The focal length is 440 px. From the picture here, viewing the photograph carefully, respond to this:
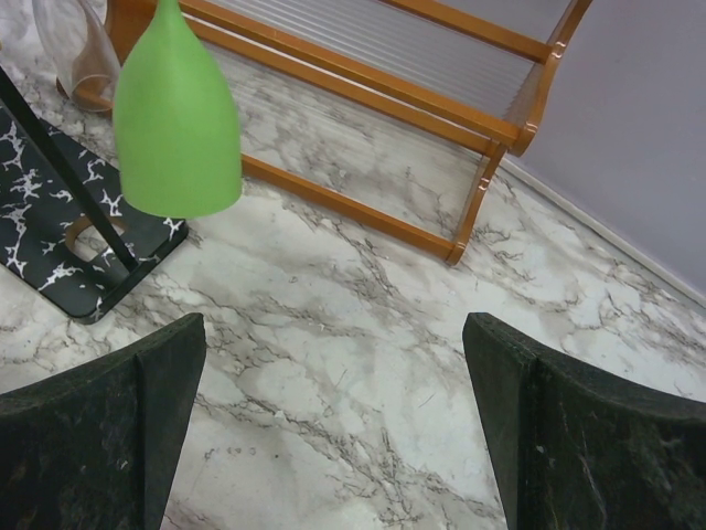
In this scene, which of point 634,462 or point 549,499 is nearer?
point 634,462

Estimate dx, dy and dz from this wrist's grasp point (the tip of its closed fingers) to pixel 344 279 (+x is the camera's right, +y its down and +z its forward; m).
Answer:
(-0.004, -0.005, 0.308)

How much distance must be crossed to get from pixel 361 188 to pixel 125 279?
27.0 cm

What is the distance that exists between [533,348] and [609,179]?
19.45 inches

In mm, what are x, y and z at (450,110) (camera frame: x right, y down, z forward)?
(81, -133, 368)

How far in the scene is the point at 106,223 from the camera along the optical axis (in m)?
0.359

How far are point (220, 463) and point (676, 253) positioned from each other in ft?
1.808

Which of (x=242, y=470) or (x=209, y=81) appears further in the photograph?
(x=242, y=470)

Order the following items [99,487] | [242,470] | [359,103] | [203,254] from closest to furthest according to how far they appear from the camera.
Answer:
1. [99,487]
2. [242,470]
3. [203,254]
4. [359,103]

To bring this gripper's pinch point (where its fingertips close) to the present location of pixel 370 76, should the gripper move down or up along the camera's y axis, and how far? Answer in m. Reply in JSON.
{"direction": "up", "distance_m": 0.183}

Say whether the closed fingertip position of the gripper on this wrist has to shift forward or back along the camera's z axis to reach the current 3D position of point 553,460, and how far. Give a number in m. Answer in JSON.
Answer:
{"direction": "back", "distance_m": 0.063}

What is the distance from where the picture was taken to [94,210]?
0.340 m

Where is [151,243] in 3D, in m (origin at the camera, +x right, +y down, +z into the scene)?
(-0.199, -0.023, 0.424)

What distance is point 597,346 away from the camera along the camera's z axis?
0.462 m

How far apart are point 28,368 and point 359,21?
472 mm

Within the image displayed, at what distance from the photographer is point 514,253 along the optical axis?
0.502m

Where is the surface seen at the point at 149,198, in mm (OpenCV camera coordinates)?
(-132, -44, 278)

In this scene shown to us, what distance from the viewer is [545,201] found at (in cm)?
54.7

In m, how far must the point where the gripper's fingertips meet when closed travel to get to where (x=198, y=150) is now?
0.177

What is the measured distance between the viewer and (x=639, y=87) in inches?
16.87

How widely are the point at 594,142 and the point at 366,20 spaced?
0.291 m

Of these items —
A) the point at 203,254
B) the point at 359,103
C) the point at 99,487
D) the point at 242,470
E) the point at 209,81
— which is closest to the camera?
the point at 99,487

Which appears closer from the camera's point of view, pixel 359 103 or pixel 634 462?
pixel 634 462

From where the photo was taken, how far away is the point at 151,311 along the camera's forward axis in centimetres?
41.3

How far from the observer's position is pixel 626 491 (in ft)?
0.218

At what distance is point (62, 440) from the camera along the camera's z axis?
7.4cm

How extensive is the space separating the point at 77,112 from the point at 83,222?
0.168m
